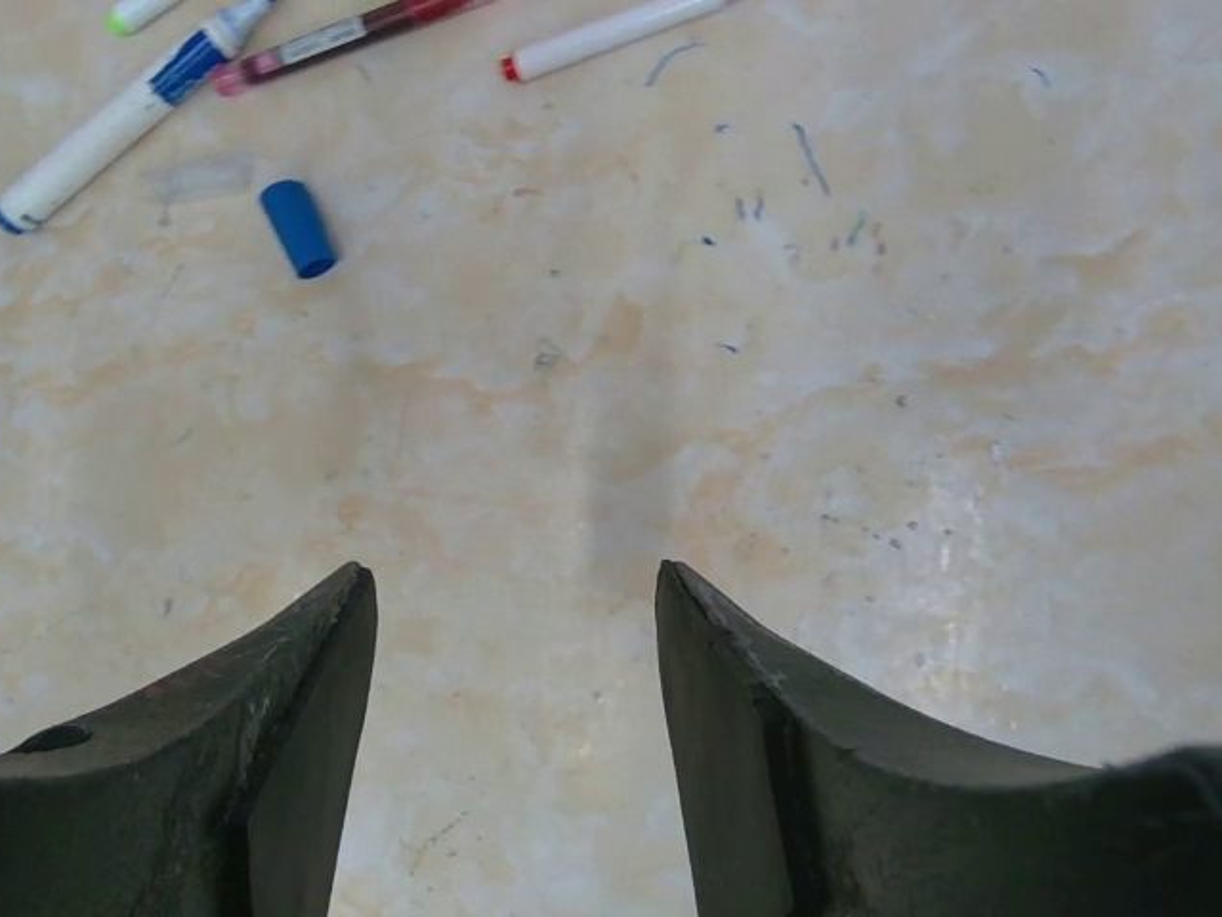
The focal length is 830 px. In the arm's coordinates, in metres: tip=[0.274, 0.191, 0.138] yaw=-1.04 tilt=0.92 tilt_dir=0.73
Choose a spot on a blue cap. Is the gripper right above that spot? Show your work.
Blue cap: pixel (285, 199)
Going straight down, the gripper lands at: (613, 537)
Offset right in the image ≈ -0.108 m
Offset up in the image ≈ 0.112 m
Image right, in the arm's axes = (cos(yaw), sin(yaw)) = (cos(-1.04), sin(-1.04)) = (0.506, -0.862)
Image up, in the arm's axes = (-sin(yaw), cos(yaw)) = (0.862, 0.506)
Move = offset right × image right + offset up × image up = -0.108 × (0.506, -0.862) + 0.112 × (0.862, 0.506) = (0.042, 0.150) m
Target = tip + move = (0.274, 0.191) + (0.042, 0.150) = (0.316, 0.341) m
Length of the move = √(0.042² + 0.150²) = 0.156 m
Lined up (within 0.02 m)? 0.156 ≥ 0.02, so no
